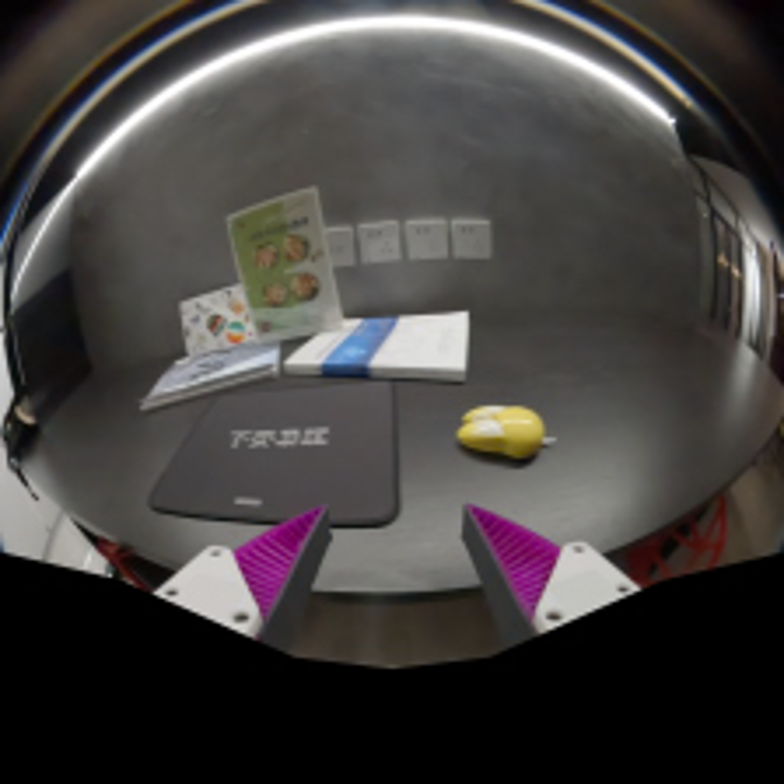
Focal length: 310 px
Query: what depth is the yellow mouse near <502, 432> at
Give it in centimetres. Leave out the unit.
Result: 29.2
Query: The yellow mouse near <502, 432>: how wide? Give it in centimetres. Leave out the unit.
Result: 4.8
